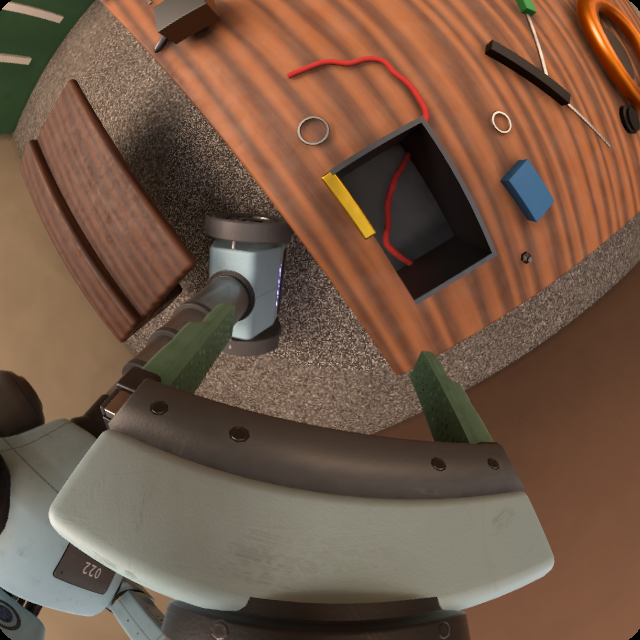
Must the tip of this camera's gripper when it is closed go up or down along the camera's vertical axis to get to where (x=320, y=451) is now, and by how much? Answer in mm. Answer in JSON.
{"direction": "down", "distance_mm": 16}

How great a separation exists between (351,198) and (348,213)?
0.017 metres

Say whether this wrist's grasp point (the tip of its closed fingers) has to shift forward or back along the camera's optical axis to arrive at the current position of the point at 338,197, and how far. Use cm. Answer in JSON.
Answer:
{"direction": "forward", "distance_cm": 11.1}

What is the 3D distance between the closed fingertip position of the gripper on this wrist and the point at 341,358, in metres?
1.300

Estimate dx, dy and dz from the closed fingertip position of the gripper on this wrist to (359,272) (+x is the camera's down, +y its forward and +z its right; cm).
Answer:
(-9.0, 27.2, 5.9)

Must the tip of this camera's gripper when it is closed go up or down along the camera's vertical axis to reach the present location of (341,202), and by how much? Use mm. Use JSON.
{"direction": "up", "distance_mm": 138}

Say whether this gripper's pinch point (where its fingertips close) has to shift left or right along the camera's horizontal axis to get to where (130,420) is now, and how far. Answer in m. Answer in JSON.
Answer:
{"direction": "left", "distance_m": 0.047}

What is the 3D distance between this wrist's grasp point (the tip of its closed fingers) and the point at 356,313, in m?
0.312

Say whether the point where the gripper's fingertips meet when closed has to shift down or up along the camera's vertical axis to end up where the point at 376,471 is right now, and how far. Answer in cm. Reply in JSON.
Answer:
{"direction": "down", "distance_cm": 2.1}

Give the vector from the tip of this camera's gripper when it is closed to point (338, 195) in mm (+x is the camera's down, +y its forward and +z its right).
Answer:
(-145, 110, 15)

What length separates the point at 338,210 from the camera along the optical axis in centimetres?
38.4

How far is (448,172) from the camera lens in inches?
9.57

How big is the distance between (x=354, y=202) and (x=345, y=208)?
0.038 ft

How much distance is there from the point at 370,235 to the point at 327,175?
0.262ft

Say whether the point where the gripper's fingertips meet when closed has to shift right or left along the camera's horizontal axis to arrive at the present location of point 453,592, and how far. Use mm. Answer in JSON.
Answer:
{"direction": "right", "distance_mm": 20}

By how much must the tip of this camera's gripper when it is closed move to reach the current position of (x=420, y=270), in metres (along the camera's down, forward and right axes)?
(-0.083, 0.204, 0.137)

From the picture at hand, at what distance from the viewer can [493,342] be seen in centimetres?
130.8

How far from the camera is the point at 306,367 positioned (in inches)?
58.27

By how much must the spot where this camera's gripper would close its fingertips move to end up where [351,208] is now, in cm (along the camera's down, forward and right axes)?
(-13.2, 11.5, 2.9)

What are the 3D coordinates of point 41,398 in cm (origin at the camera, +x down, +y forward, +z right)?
(42.4, 83.8, -150.5)
